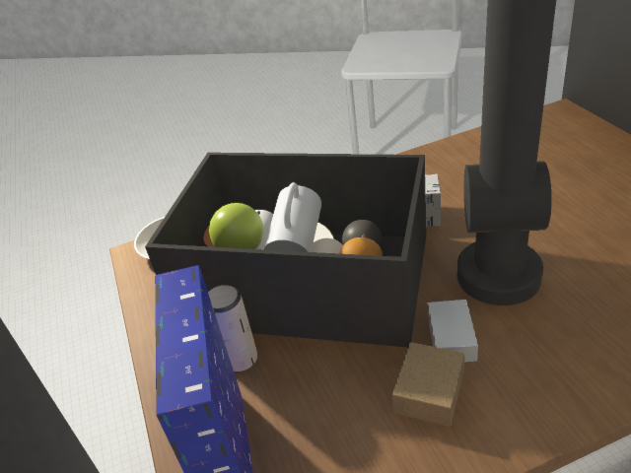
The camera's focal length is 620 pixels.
How far does the can near (234, 326) lie from the point of view of this shot?
A. 1382 mm
B. 2238 mm
C. 854 mm
C
Compare the depth of the surface at (520, 177) and the box near (196, 379); which is closer to the camera?
A. the box near (196, 379)
B. the surface at (520, 177)
A
The surface at (217, 360) — depth?
A. 334 mm
B. 477 mm
C. 681 mm
D. 234 mm
C
From this vantage point, how far off is the surface at (596, 60)?
A. 1292 mm
B. 2377 mm
C. 702 mm
D. 4373 mm
A
closest to cam between the surface at (159, 398) and the surface at (296, 336)?
A. the surface at (159, 398)
B. the surface at (296, 336)
A
Check whether the distance from the camera to the surface at (438, 168) is below 700 mm.
A. No
B. Yes
A
I'd like the distance from the camera to the surface at (497, 135).
A. 798 mm
B. 425 mm
A
Can you measure the surface at (438, 168) to the can near (234, 326)?
A. 179 mm
B. 608 mm
C. 1121 mm
D. 330 mm
B
